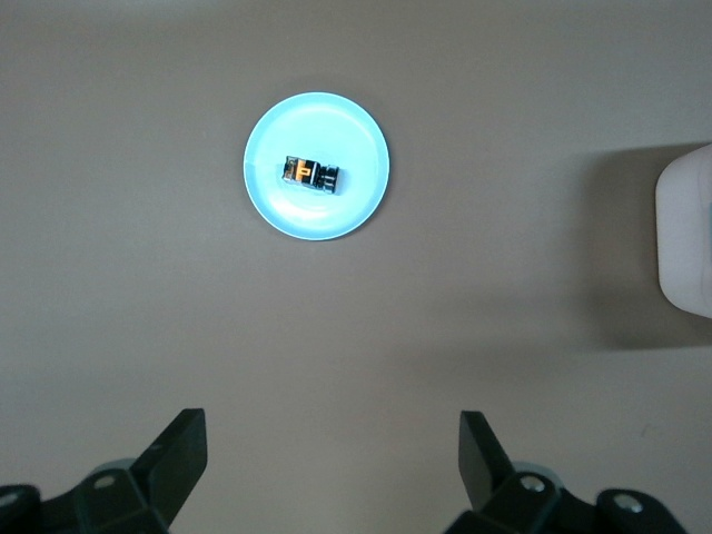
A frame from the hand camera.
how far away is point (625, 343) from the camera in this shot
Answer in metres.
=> 0.555m
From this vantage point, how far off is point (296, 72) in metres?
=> 0.558m
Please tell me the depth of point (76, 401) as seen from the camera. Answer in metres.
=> 0.591m
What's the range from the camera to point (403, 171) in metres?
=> 0.558m
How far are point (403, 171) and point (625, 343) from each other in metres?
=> 0.364m
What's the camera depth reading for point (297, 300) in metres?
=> 0.571m
